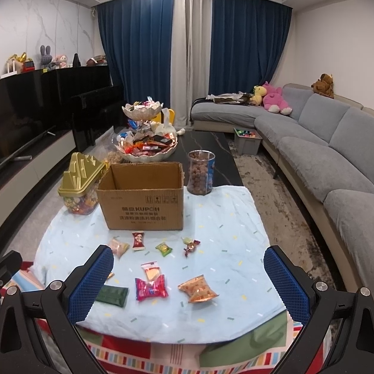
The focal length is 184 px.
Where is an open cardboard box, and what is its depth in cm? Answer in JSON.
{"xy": [142, 194], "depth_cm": 44.9}
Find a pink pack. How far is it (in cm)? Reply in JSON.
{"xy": [151, 287], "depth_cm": 36.0}
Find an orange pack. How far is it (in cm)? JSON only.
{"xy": [198, 287], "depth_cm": 35.0}
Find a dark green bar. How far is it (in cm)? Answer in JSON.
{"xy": [111, 295], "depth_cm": 35.3}
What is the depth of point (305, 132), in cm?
148.9
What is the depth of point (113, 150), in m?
0.808
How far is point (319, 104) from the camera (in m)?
1.481
